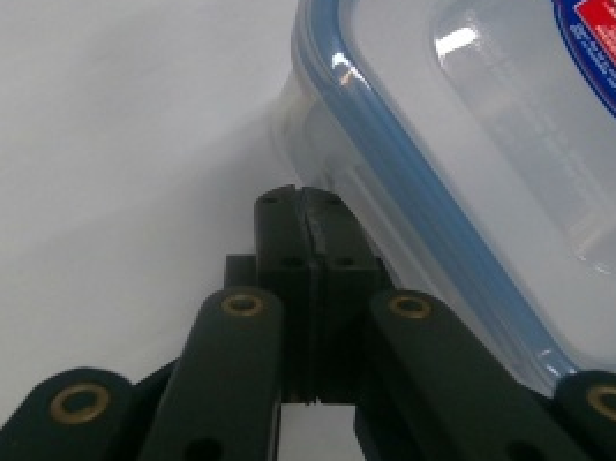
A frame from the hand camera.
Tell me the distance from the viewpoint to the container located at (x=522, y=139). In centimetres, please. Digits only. 15.5
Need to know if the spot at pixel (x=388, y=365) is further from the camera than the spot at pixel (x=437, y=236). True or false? false
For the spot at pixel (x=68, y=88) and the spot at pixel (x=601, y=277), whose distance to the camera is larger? spot at pixel (x=601, y=277)
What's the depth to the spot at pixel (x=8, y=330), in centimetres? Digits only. 9.8
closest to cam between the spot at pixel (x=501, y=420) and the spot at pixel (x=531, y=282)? spot at pixel (x=501, y=420)
